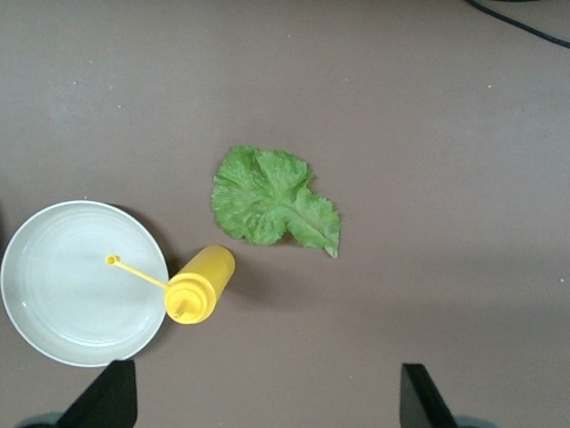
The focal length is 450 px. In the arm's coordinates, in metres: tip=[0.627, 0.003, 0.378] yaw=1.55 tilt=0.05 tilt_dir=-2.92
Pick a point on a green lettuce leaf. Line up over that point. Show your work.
Green lettuce leaf: at (264, 200)
Spot straight below the gripper: (293, 237)
Offset right in the image ≈ -0.033 m
Offset up in the image ≈ 0.044 m
Image right, in the arm's axes = (cos(yaw), sin(yaw)) = (cos(1.55), sin(1.55)) = (0.021, 1.000)
Image up, in the arm's axes = (-sin(yaw), cos(yaw)) = (-1.000, 0.021)
Move = offset right × image right + offset up × image up = -0.033 × (0.021, 1.000) + 0.044 × (-1.000, 0.021) = (-0.045, -0.032) m
New position = tip + move = (0.627, 0.003) + (-0.045, -0.032) = (0.582, -0.029) m
Distance to move = √((-0.045)² + (-0.032)²) = 0.055 m
Lined up before the move (within 0.02 m)? 0.055 ≥ 0.02, so no
